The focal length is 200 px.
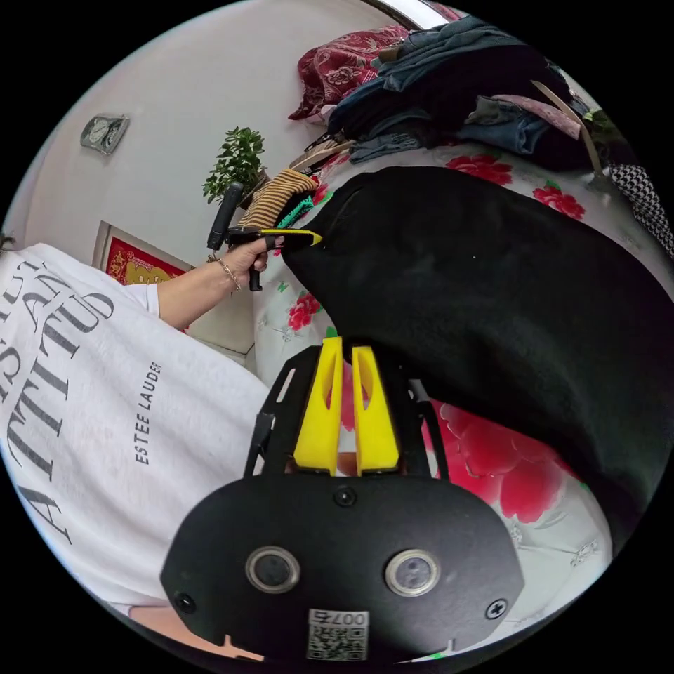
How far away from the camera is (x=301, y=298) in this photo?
0.419 metres

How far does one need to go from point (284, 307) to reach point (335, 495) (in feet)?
1.449

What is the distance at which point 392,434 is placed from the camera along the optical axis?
0.067 meters

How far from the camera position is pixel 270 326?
458mm

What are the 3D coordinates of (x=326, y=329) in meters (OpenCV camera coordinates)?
(-0.023, -0.025, 0.336)

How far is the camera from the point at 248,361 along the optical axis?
2432mm

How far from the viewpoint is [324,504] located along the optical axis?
0.042m

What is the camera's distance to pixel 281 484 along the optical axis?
47mm

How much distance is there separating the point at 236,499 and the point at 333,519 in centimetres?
2.8

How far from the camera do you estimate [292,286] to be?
1.515ft

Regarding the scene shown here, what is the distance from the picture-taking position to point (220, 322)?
6.734 ft

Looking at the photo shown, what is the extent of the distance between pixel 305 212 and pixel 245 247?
0.412 metres

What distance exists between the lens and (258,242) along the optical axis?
0.332 meters

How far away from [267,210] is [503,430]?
31.22 inches

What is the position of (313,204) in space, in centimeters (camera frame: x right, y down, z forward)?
(-9.6, -49.5, 59.8)

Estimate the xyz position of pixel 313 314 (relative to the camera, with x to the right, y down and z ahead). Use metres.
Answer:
(-0.052, -0.056, 0.374)

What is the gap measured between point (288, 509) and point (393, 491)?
29 mm

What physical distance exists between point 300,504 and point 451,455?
0.180 metres
